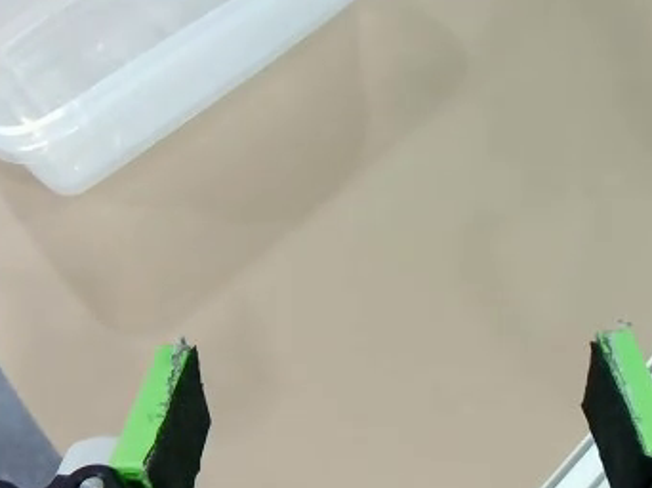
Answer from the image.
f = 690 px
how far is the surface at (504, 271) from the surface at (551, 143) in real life My estimate is 11.3 cm.
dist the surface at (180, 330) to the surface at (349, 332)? Roughly 10.7 cm in a straight line.
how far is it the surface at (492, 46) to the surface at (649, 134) Looks like 14.6 cm.
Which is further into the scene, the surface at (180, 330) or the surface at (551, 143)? Farther: the surface at (551, 143)
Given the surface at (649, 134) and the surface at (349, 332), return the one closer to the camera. The surface at (349, 332) is closer to the camera.
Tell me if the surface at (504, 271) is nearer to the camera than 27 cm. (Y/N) N
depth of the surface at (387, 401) Around 42.3 cm.
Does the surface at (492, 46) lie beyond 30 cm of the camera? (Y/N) Y
